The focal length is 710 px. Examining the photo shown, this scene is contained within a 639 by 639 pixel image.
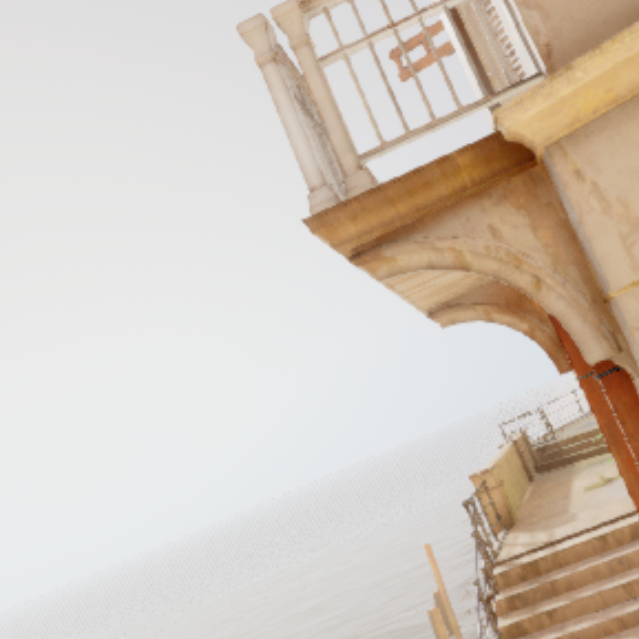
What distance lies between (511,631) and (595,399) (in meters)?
5.90

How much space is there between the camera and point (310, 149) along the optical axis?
11.5ft

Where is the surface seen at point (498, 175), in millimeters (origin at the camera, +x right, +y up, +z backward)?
(850, 676, -3201)

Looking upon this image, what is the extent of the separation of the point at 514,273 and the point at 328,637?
5215cm

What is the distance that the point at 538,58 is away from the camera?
3.19 metres

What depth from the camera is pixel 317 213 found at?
11.0 feet

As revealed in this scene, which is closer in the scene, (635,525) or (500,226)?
(500,226)

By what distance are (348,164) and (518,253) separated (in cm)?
93

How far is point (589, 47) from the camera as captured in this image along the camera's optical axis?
301 cm

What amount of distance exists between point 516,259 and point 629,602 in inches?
301

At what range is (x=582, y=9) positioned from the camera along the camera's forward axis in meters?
3.02

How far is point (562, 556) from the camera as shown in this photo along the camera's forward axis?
1024cm

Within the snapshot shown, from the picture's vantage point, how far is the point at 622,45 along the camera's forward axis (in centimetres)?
269

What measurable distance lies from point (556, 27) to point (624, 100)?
535mm

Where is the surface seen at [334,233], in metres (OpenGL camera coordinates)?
(0.10, 0.42, -3.38)

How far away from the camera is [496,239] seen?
3.28 m

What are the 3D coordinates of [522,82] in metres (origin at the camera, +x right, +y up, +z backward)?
(0.98, 1.13, -3.23)

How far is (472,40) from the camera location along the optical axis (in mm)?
5961

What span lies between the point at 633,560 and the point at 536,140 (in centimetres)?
840
